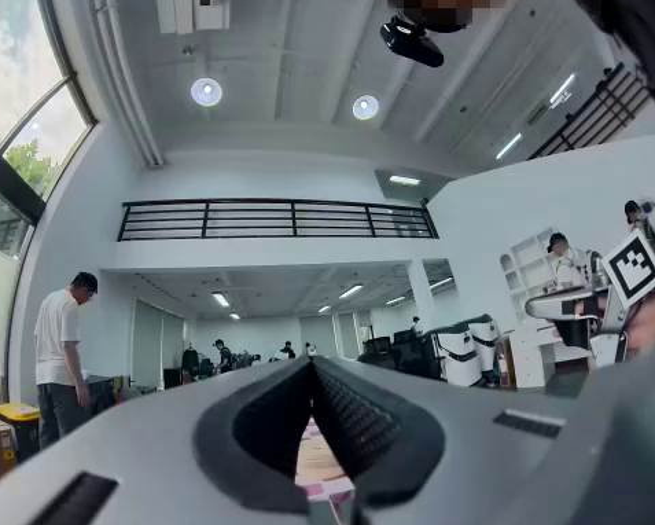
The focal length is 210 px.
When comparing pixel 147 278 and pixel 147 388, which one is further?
pixel 147 278

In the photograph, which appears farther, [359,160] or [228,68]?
[359,160]

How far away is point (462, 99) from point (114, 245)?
853.0 centimetres

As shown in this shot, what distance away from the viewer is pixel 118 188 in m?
2.457

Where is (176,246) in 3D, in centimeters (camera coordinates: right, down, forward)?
(-225.4, -22.3, 262.9)

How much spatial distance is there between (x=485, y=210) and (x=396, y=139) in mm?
3582

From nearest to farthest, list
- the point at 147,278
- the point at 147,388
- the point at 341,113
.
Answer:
the point at 147,388, the point at 147,278, the point at 341,113

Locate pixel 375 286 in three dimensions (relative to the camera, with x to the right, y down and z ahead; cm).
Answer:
(142.4, 71.4, 609.3)

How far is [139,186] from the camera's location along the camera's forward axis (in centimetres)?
300.9

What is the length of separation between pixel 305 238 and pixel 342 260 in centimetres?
69.9

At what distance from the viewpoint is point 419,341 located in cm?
292.0

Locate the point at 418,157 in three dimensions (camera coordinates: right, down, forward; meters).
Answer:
(2.695, -3.024, 5.453)

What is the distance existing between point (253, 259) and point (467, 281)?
3.912m

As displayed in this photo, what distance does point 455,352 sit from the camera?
2.531 m

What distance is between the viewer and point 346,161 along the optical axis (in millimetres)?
4580

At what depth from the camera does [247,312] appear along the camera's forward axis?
6.326m

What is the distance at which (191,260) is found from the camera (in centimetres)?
264.1

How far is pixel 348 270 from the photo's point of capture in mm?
4516

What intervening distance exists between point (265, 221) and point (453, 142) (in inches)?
262.58

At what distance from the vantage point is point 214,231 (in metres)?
3.165

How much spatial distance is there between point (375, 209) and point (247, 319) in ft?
17.476

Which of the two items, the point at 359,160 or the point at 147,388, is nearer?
the point at 147,388

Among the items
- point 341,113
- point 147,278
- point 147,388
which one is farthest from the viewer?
point 341,113
